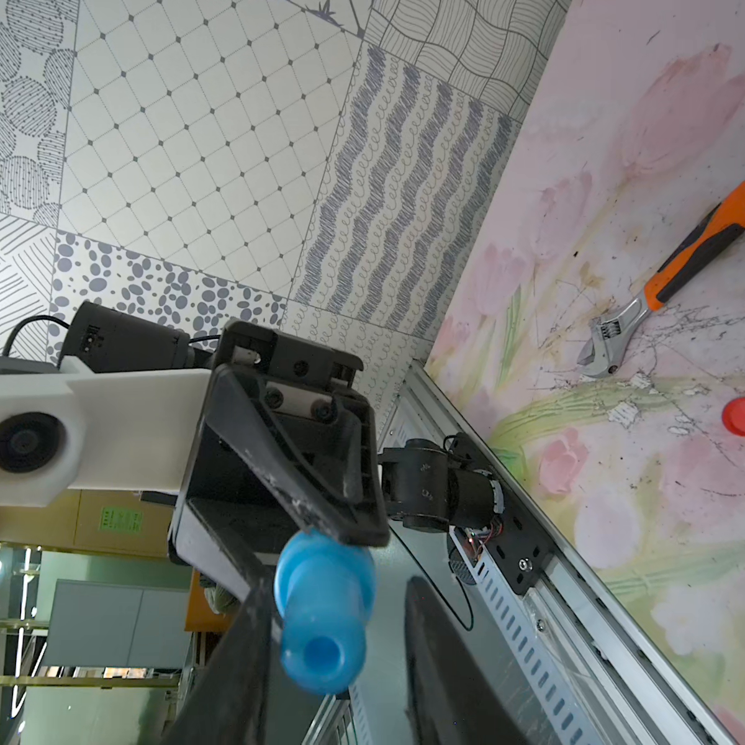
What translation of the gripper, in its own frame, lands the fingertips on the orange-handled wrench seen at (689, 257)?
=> 28.9 centimetres to the right, 0.9 centimetres up, 27.9 centimetres forward
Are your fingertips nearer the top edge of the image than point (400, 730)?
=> yes
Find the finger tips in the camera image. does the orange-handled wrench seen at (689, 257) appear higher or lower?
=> higher
